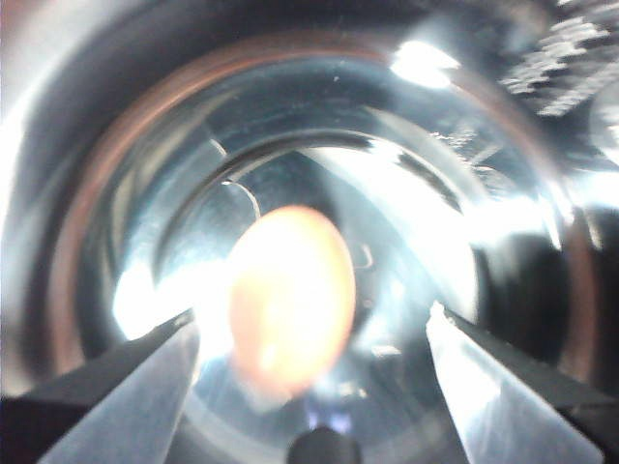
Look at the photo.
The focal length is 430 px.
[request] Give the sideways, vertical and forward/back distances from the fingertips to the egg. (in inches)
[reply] Left by 0.3 inches / up by 0.4 inches / back by 0.4 inches.
